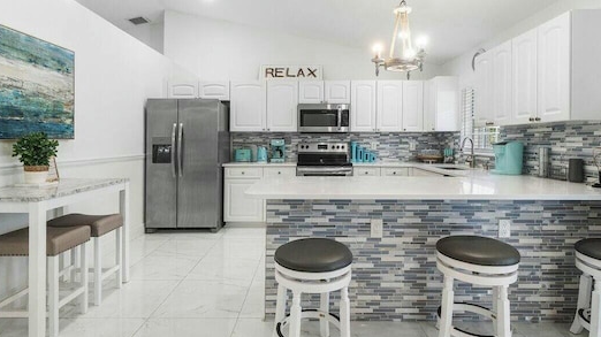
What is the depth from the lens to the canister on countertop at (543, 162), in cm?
310.5
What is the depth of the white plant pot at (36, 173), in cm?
237.9
